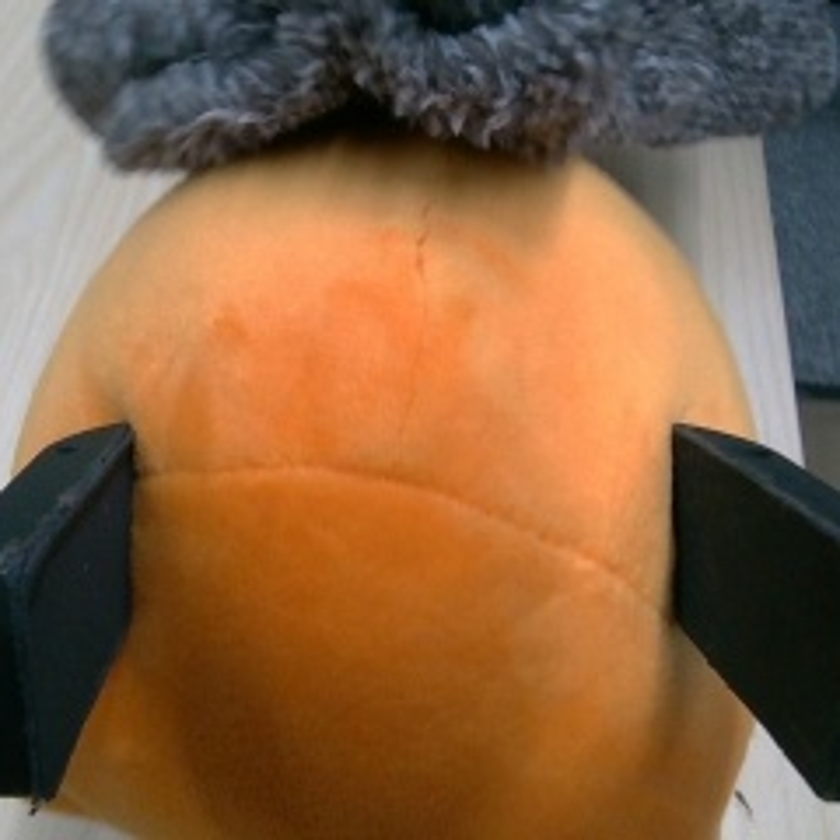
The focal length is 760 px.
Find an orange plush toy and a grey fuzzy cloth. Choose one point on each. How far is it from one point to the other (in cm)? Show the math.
Orange plush toy: at (390, 330), depth ≈ 8.1 cm
Grey fuzzy cloth: at (540, 78), depth ≈ 9.2 cm
Gap across the image ≈ 3.8 cm
Depth gap = 9.2 - 8.1 = 1.1 cm
Straight-line distance = sqrt(gap across the image^2 + depth gap^2) = sqrt(3.8^2 + 1.1^2) = 4.0 cm
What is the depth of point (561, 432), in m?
0.08
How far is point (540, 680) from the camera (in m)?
0.08
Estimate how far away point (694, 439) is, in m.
0.09
